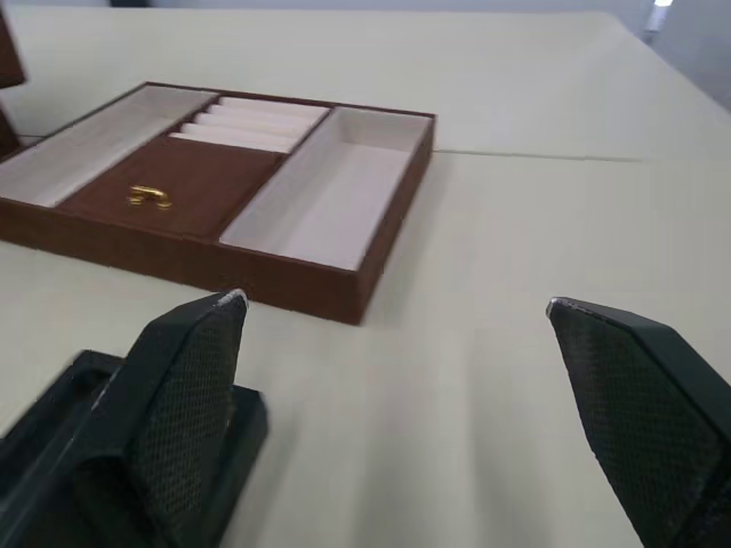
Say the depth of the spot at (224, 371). Estimated at 8.7 centimeters.
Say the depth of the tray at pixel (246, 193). Estimated at 23.1 centimeters.
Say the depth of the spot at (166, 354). Estimated at 6.6 centimeters.
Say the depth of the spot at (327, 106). Estimated at 31.6 centimeters.
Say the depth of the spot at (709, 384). Estimated at 6.3 centimeters.
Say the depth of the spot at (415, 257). Estimated at 23.7 centimeters.
